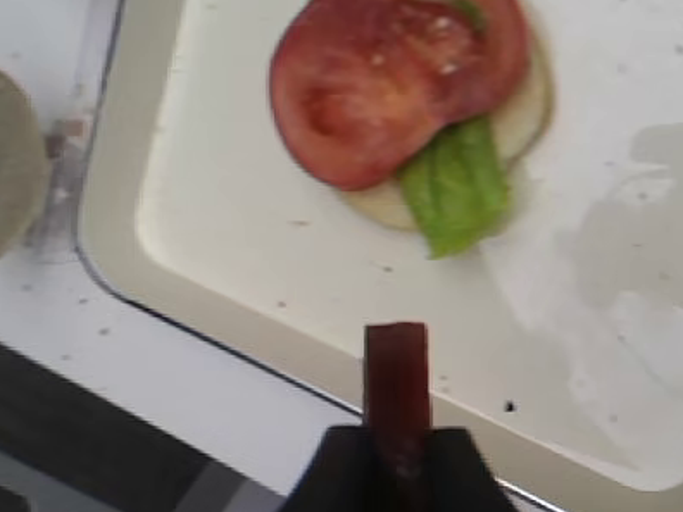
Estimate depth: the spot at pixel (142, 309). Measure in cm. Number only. 32.9
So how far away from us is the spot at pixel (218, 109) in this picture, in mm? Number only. 332
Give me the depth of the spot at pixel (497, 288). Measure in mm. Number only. 296
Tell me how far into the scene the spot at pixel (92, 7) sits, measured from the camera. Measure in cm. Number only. 31.7
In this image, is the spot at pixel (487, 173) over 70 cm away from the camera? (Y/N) N.
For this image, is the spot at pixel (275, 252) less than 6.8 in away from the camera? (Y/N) N.
